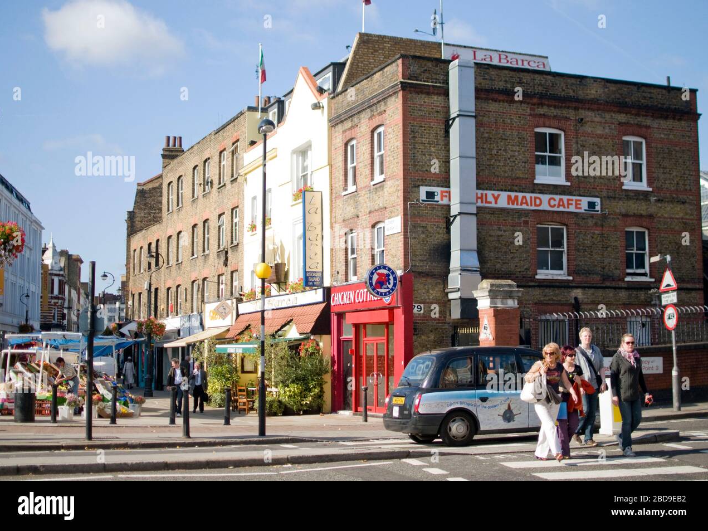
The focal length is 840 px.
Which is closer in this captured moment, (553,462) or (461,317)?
(553,462)

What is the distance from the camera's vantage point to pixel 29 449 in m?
15.9

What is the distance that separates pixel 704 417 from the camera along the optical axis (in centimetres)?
2068

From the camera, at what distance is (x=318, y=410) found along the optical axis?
2767 centimetres

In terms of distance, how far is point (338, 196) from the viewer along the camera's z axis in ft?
91.4

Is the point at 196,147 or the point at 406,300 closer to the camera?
the point at 406,300

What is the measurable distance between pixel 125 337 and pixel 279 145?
1746cm

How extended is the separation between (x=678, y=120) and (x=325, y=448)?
17.8 metres

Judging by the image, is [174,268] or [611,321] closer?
[611,321]

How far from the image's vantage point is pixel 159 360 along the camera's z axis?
166ft

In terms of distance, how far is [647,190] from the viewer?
26584mm

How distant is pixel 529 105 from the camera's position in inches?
997

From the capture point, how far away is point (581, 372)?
1413 cm

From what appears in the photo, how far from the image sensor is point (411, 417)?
610 inches

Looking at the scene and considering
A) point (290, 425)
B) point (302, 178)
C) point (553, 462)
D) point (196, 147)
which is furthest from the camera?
point (196, 147)

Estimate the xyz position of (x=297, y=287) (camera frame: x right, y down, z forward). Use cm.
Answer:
(-201, 78, 3001)

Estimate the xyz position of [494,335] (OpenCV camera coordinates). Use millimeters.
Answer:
(3561, 1780, 21336)

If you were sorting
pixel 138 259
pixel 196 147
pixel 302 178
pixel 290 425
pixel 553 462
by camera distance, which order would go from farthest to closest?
pixel 138 259 → pixel 196 147 → pixel 302 178 → pixel 290 425 → pixel 553 462

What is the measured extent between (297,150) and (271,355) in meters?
8.16

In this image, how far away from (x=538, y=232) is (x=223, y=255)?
18629mm

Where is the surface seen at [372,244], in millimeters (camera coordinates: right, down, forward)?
(582, -634, 25845)

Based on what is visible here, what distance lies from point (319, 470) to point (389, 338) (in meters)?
12.5
